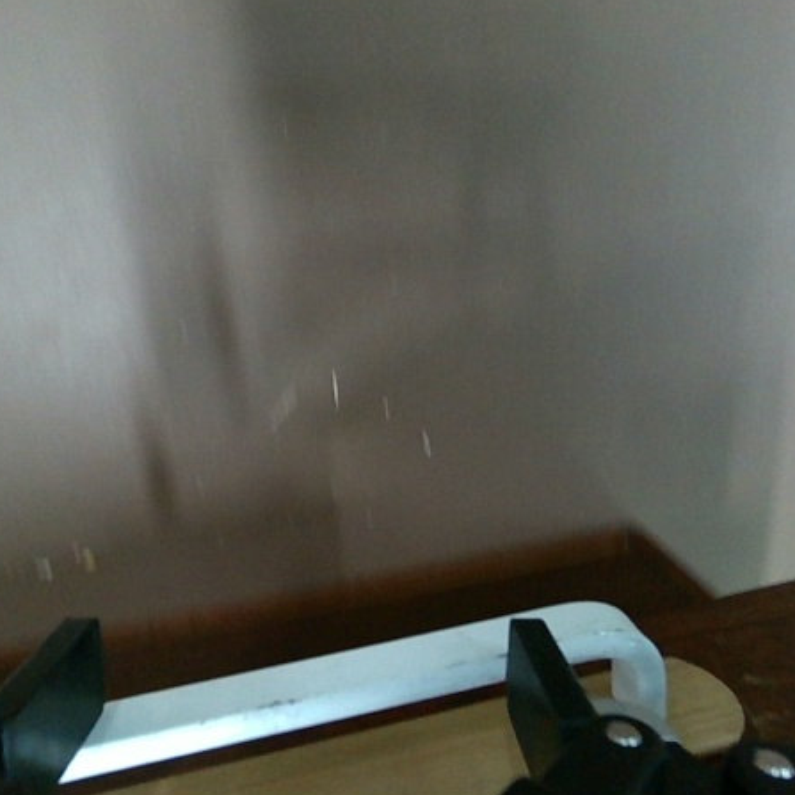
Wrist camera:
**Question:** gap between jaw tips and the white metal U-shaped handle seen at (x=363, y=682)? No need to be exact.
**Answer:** 2 cm, roughly.

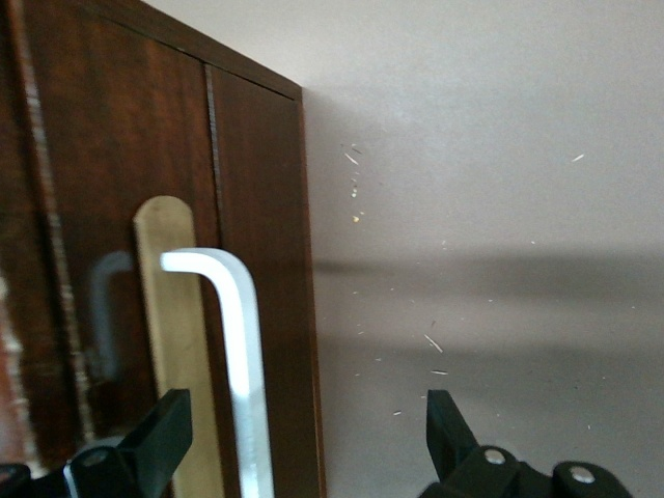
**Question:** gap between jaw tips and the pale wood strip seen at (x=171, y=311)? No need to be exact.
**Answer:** 7 cm, roughly.

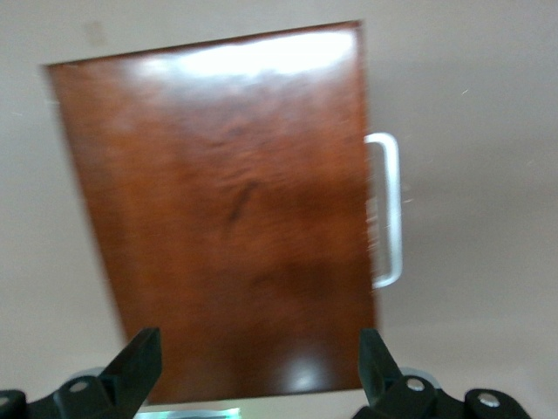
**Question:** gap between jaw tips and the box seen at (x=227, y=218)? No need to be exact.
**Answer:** 15 cm, roughly.

